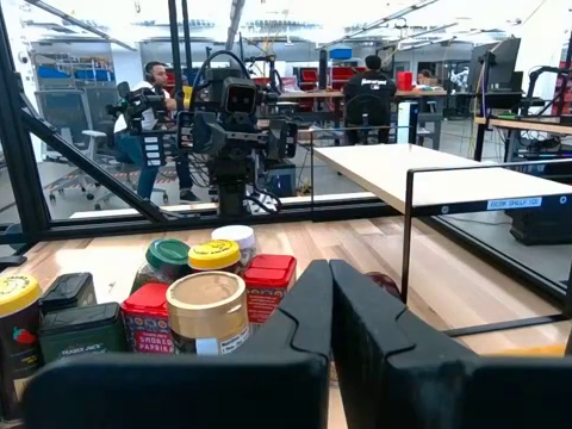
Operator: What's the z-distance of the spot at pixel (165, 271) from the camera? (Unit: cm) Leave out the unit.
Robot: 37.1
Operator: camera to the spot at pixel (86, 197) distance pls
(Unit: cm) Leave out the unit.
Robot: 350.6
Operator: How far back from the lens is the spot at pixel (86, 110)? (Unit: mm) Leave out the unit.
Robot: 3959
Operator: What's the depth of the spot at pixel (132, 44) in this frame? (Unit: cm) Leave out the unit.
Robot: 431.5
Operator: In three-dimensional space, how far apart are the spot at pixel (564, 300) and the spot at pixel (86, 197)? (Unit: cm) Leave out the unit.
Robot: 373.7
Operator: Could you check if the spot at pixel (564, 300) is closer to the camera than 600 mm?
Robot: Yes
